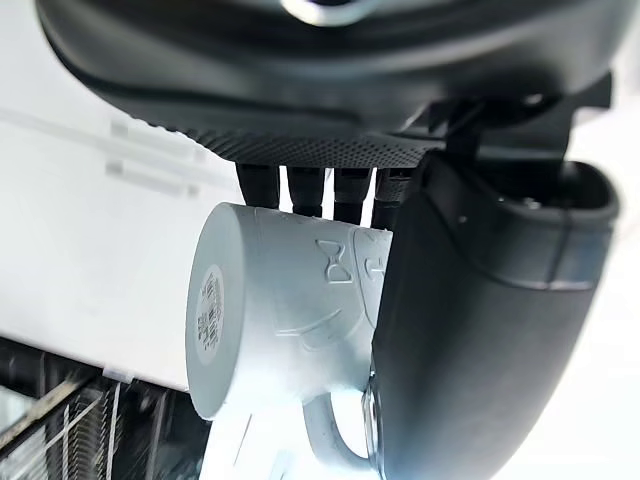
Give the depth of the point at (460, 170) relative to the camera. 4.8 cm.
Which of the two, the point at (328, 364) or the point at (84, 208), is further from the camera? The point at (84, 208).
How far away from the viewer does the cup seen at (281, 311) sit? 8.7 cm.
How far apart, point to point, are the cup seen at (281, 311) and the point at (460, 170)? 6.1 cm.
Estimate depth: the point at (334, 455). 9.5 cm.
Estimate depth: the point at (305, 402). 9.7 cm.
